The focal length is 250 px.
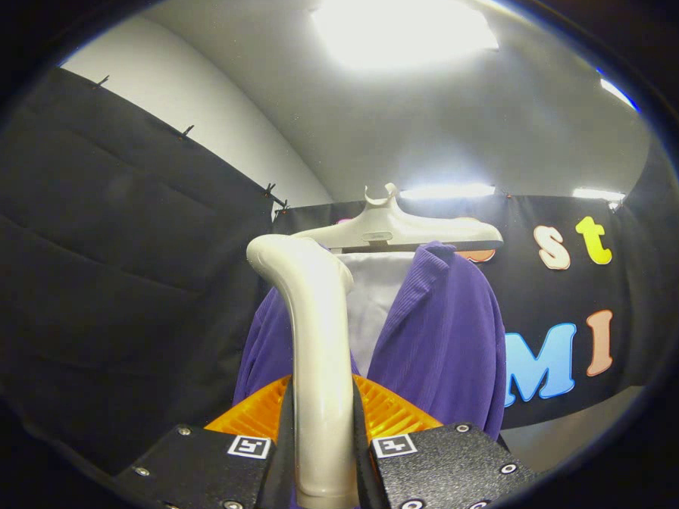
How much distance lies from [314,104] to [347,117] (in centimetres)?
32.9

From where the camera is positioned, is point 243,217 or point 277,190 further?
point 277,190

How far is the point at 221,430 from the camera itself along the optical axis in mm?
65

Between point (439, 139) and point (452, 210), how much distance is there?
157.8cm

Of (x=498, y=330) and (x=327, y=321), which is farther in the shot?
(x=498, y=330)

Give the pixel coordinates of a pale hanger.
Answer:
[394, 230]

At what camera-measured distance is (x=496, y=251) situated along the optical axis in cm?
79.5

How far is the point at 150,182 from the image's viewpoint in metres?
0.647

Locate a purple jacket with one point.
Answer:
(443, 341)

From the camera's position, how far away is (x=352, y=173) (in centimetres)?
275.7

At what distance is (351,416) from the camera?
0.091m

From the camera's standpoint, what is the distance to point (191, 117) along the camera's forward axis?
114.0 centimetres

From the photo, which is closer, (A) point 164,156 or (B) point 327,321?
(B) point 327,321

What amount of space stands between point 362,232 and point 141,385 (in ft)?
2.585

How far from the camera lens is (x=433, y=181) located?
8.540ft

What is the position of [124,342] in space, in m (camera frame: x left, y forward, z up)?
(0.598, 0.455, -0.275)

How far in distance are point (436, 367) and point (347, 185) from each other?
2.995 m

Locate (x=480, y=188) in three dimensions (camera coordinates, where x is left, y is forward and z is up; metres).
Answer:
(-1.577, 2.379, 0.856)

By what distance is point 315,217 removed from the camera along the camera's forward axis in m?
1.103

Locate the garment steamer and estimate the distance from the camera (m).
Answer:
(314, 348), 0.118 m
